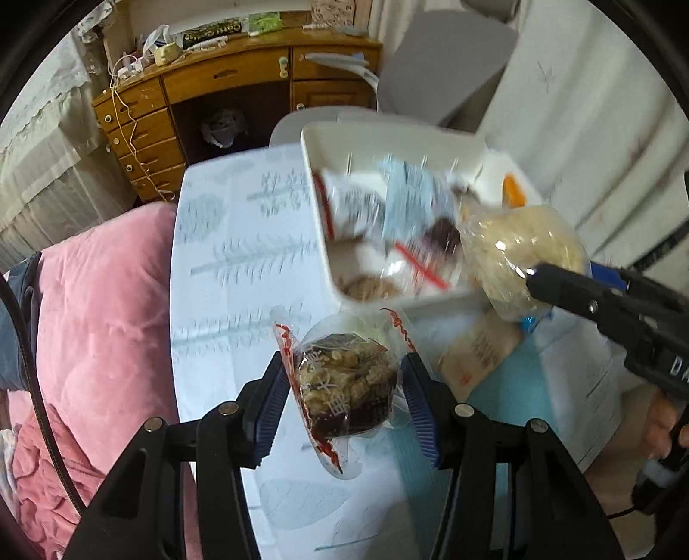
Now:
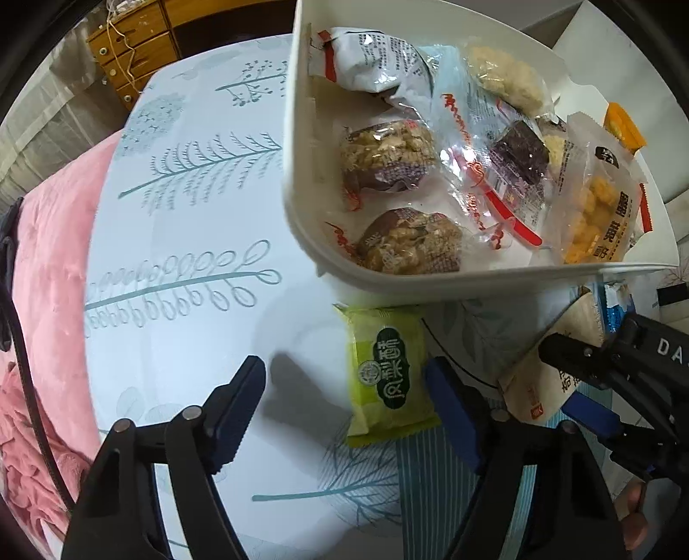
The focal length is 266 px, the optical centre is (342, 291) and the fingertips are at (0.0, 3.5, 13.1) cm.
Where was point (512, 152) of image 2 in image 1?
[436, 237]
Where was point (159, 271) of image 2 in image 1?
[236, 318]
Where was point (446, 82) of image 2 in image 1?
[393, 196]
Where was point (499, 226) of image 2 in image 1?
[426, 283]
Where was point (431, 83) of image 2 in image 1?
[384, 215]
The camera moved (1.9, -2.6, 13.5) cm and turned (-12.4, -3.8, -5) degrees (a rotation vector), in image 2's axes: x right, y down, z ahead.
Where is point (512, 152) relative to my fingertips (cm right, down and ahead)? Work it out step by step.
In image 1: (436, 237)
Lens distortion: too large to triangulate
Depth by eye ≈ 13.3 cm
Right of the camera ≈ 11.4 cm
Down from the camera ≈ -9.4 cm
Offset = (right, down, depth) - fingertips = (11.4, -9.4, 13.3) - (0.0, 3.5, 13.1) = (11.4, -12.9, 0.2) cm
Between the fingers? no
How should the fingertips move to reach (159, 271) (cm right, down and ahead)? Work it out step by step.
In image 1: (236, 318)
Lens distortion: too large to triangulate
Depth by eye ≈ 13.5 cm
Right of the camera ≈ -11.3 cm
Down from the camera ≈ -1.3 cm
Offset = (right, down, depth) - fingertips = (-11.3, -1.3, 13.5) - (0.0, 3.5, 13.1) = (-11.3, -4.8, 0.4) cm
Between the fingers? no
